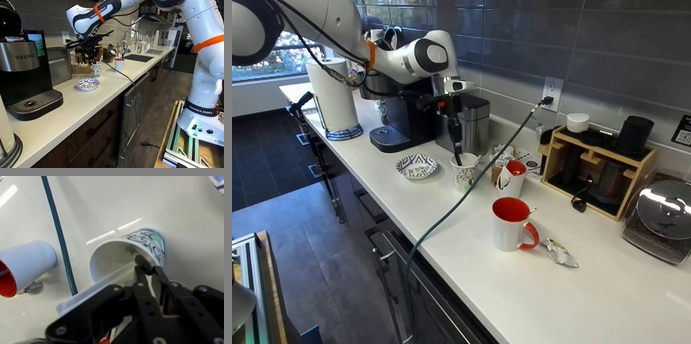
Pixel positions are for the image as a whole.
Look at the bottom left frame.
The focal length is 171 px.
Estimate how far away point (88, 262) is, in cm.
35.5
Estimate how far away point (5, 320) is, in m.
0.634
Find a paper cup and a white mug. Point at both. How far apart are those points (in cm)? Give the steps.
Paper cup: at (153, 243), depth ≈ 19.4 cm
White mug: at (33, 255), depth ≈ 33.4 cm
Difference in the image plane ≈ 20.4 cm
Depth difference = 33.4 - 19.4 = 14.0 cm
Total distance = √(difference in the image plane² + depth difference²) = √(20.4² + 14.0²) = 24.7 cm
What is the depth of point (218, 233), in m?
0.238
